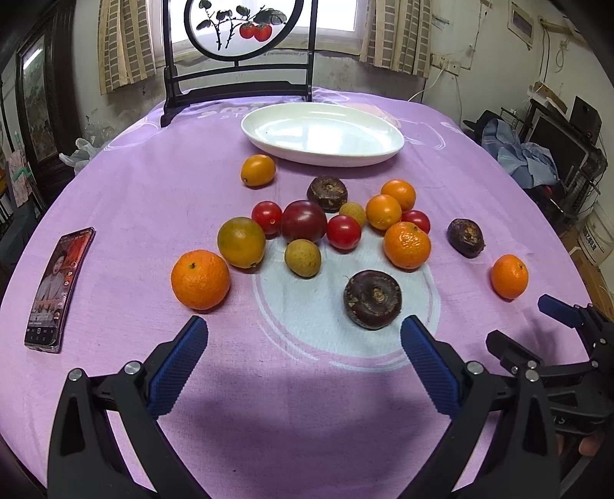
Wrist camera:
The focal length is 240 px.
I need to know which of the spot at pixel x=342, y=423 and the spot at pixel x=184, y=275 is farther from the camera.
The spot at pixel x=184, y=275
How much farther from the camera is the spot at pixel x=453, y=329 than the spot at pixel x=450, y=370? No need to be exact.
4 in
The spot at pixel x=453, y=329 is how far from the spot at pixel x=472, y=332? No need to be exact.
1 in
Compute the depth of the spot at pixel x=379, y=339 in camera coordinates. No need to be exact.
6 in
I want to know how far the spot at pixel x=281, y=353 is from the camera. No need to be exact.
6 in
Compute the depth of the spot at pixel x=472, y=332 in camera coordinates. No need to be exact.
6 in
